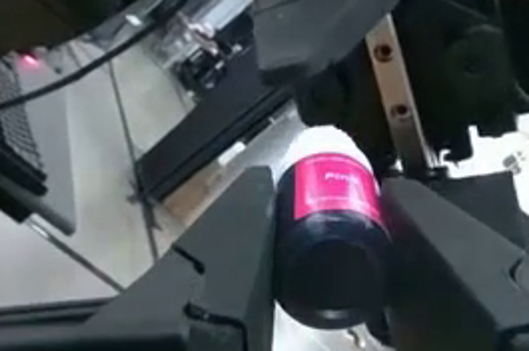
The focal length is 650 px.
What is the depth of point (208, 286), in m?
0.07
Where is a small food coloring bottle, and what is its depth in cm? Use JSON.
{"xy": [328, 198], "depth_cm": 9.9}
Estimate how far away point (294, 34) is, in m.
0.14
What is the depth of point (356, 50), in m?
0.21
